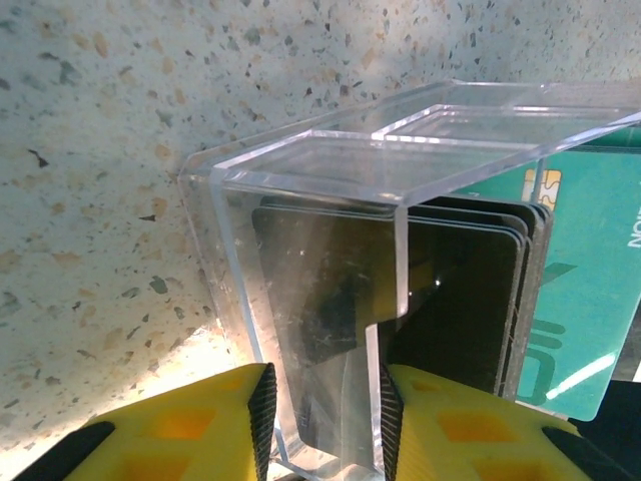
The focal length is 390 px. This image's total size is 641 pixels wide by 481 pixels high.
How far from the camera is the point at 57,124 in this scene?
66mm

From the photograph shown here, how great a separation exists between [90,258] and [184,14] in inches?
1.98

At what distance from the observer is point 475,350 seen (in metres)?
0.075

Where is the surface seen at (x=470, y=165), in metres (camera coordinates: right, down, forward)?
(0.026, -0.013, 0.068)

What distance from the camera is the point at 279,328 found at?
0.087m

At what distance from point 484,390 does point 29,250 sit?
91mm

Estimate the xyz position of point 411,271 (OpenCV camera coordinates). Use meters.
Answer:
(0.017, 0.006, 0.074)

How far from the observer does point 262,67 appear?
86 mm

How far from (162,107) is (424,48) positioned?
0.264ft

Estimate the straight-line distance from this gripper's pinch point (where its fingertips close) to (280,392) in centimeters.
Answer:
1.5

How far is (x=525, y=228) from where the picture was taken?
0.065 metres

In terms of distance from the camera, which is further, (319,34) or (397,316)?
(319,34)

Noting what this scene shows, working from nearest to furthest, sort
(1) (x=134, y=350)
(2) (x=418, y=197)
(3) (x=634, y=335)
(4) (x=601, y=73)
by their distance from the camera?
1. (2) (x=418, y=197)
2. (1) (x=134, y=350)
3. (3) (x=634, y=335)
4. (4) (x=601, y=73)

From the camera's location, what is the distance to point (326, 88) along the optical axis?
3.89 inches

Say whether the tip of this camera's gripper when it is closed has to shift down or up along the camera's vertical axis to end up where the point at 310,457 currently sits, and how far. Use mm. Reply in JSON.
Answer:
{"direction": "down", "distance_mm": 29}

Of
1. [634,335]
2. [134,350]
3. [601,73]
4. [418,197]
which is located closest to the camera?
[418,197]

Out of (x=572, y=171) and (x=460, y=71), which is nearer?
(x=572, y=171)

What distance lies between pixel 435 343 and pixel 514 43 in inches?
4.97

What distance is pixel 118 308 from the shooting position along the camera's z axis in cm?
8.4

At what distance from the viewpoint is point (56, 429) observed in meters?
0.084

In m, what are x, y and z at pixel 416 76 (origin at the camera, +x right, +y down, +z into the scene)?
(0.029, -0.050, 0.118)

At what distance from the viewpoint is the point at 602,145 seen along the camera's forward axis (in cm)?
8.7

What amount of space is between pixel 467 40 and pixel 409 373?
0.357 ft

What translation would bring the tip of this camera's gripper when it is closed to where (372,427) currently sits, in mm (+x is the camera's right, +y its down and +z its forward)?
(11, 11, 0)

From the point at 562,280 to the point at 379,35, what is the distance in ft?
0.267

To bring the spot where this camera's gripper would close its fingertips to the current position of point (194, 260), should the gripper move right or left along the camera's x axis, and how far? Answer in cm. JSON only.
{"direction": "left", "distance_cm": 3.1}
